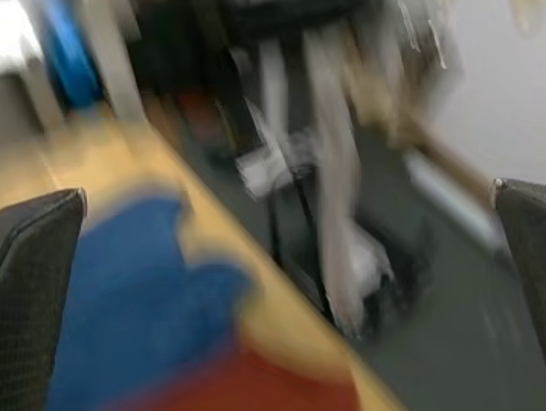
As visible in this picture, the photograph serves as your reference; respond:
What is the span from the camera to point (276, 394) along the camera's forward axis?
1.143 ft

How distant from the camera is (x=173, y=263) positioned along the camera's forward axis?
401 mm

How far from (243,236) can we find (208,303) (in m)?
0.061

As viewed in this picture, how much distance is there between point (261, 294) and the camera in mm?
394

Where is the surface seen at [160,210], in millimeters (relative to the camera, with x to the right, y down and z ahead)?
(-83, 3, 440)

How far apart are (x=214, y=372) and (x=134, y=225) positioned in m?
0.127

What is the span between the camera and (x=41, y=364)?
85 millimetres

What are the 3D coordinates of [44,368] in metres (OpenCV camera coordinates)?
(-0.033, 0.023, 0.086)

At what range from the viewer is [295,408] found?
0.344 meters

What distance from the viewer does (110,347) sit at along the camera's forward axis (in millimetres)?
360

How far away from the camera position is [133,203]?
0.445 m

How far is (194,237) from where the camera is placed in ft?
1.381

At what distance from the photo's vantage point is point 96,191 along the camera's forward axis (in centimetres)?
45.6

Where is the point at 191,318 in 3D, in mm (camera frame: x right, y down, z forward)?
(-51, 69, 377)
